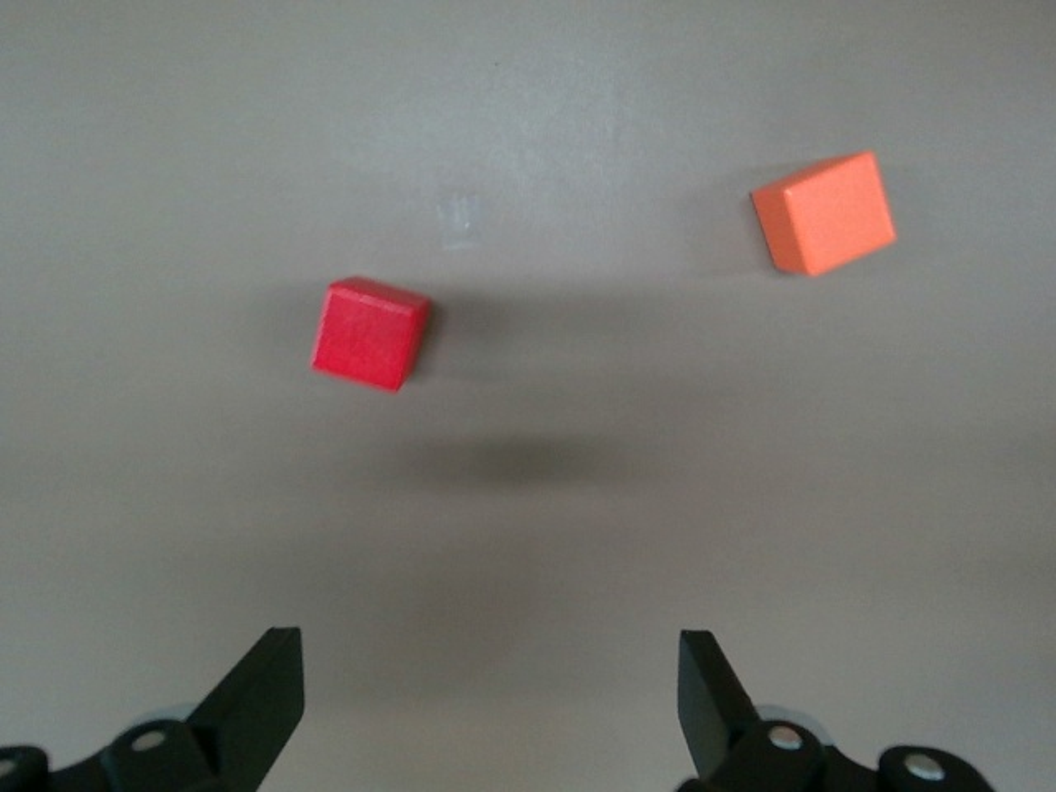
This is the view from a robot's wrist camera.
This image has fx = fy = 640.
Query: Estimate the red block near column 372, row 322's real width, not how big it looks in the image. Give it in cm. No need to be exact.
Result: About 5cm.
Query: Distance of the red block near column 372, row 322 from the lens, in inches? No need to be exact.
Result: About 14in.
